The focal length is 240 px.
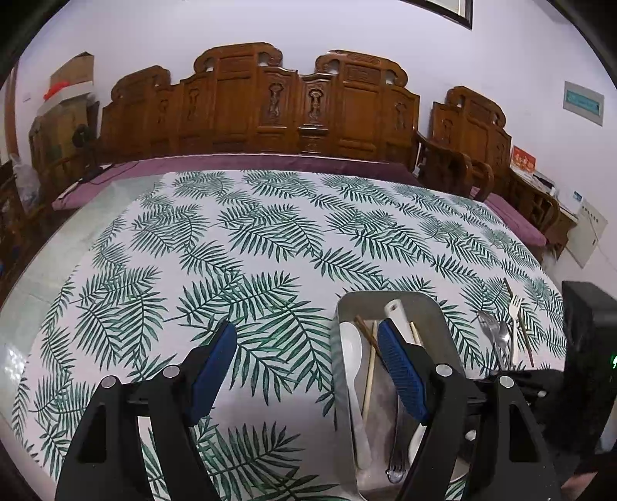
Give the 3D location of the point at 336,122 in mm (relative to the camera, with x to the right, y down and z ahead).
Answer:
(156, -761, 1125)

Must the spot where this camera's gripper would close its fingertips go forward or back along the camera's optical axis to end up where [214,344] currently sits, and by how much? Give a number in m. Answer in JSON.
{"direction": "back", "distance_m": 0.034}

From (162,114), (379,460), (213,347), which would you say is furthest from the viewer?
(162,114)

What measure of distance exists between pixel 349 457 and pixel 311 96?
1400mm

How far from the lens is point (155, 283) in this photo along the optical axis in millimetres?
296

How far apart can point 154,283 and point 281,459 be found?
28.6 cm

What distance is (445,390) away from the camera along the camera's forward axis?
0.063 m

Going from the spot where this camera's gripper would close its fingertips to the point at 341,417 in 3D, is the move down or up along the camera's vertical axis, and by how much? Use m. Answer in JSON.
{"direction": "down", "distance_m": 0.107}

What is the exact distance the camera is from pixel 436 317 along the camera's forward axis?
23.8cm

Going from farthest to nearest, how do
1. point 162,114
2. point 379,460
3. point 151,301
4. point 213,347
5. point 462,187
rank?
point 162,114, point 462,187, point 151,301, point 379,460, point 213,347

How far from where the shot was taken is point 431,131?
1.146 meters

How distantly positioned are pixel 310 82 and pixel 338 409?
1.393 metres

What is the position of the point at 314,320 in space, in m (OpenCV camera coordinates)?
(0.007, 0.070, 0.280)

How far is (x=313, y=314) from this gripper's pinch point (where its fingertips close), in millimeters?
160

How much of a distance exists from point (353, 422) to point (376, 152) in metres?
1.310

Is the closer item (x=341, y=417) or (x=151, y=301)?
(x=341, y=417)

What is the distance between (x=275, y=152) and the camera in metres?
1.188

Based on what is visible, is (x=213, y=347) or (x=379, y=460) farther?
(x=379, y=460)

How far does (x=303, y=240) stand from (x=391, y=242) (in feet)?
0.536

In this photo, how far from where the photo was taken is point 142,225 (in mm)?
403

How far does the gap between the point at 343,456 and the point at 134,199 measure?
69.0 cm

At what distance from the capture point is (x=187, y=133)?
1111 mm

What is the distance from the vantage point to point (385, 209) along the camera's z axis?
0.521 m

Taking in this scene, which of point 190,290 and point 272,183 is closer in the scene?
point 190,290

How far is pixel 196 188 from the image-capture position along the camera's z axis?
54.0cm

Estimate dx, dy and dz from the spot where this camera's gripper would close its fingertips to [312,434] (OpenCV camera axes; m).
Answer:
(0.004, 0.125, 0.047)

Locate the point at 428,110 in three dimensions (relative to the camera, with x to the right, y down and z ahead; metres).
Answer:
(0.734, -0.928, 1.089)
